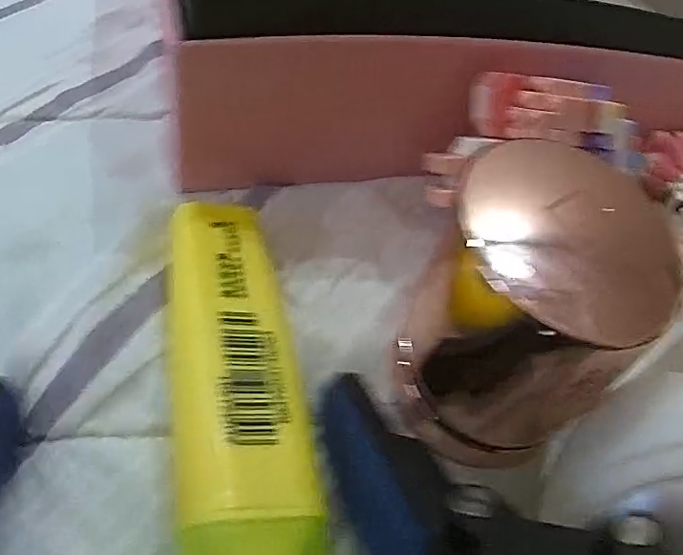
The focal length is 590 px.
What's the camera's distance to the surface at (x=490, y=394) in metres? Use a full sentence.
The distance between the lens and the surface at (x=490, y=394) is 0.10 m.
Estimate how far from the lens the surface at (x=128, y=455) is. [metres] Use a full sentence.
In camera coordinates, the surface at (x=128, y=455) has a depth of 0.10 m.
Which is closer to where the photo was taken from, the surface at (x=386, y=278) or the surface at (x=213, y=418)? Use a full sentence.
Of the surface at (x=386, y=278) and the surface at (x=213, y=418), the camera is closer to the surface at (x=213, y=418).
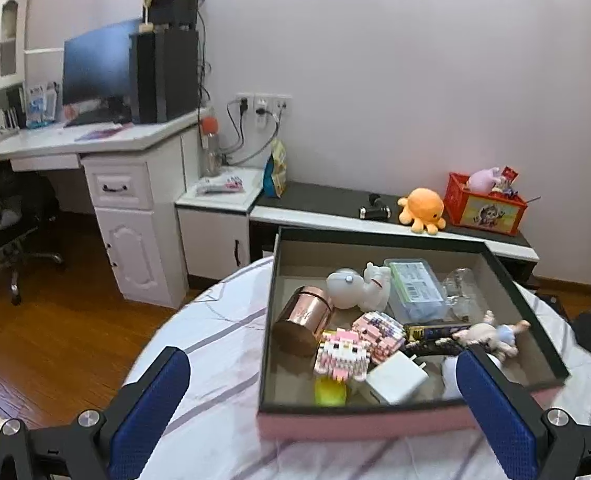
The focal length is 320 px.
What's the camera's distance to the surface at (x=311, y=58) in metres? Use a full sentence.
The distance between the lens and the surface at (x=311, y=58) is 1.17 m.
Estimate how far from the lens the surface at (x=489, y=157) is. [metres] Use a full sentence.
In camera coordinates, the surface at (x=489, y=157) has a depth of 1.23 m.
Which is closer to where the photo was taken from, the surface at (x=125, y=283) or the surface at (x=228, y=159)? Use a full sentence.
Of the surface at (x=125, y=283) and the surface at (x=228, y=159), the camera is closer to the surface at (x=125, y=283).
